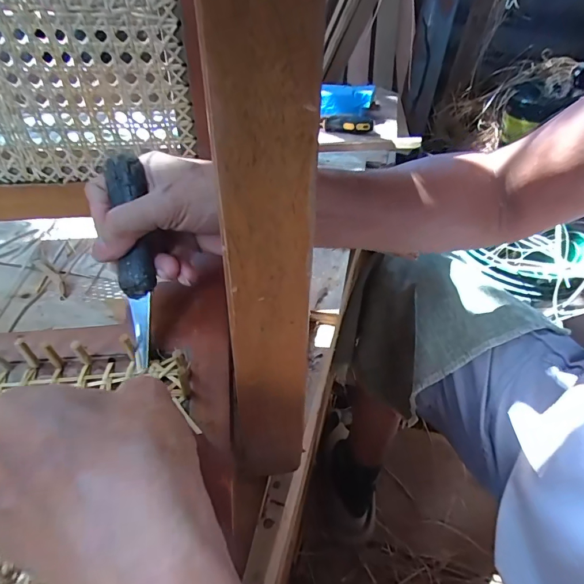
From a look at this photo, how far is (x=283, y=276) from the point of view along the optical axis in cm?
16.3

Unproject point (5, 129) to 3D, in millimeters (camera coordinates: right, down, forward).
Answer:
(-251, -143, 351)

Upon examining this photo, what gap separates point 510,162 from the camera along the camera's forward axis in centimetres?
32.9

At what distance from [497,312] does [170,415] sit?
0.457 metres

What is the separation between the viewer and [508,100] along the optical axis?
214.2 centimetres

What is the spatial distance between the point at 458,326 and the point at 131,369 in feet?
1.340

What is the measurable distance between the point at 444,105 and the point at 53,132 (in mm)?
2482

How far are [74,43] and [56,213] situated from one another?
0.161 meters

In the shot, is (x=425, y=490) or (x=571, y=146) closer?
(x=571, y=146)

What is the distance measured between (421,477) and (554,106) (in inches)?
82.59

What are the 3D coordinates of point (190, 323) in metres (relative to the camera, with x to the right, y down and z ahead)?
(-0.071, 0.022, 0.281)

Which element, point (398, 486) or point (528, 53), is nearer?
point (398, 486)

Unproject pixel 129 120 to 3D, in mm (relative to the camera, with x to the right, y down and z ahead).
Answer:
(-145, -154, 358)

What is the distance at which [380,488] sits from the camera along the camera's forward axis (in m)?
0.788

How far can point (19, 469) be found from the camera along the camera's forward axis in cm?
12.9

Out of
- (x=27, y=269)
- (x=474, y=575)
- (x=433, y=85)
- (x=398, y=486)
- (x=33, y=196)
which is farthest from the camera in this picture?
(x=433, y=85)

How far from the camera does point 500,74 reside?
230.8 cm

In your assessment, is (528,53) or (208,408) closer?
(208,408)

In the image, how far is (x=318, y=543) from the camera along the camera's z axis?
697mm

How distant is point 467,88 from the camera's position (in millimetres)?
2364

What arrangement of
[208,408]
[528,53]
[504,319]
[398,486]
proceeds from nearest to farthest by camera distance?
1. [208,408]
2. [504,319]
3. [398,486]
4. [528,53]

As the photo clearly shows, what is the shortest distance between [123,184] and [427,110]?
1.474 metres

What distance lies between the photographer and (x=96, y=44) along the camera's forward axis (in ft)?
1.053
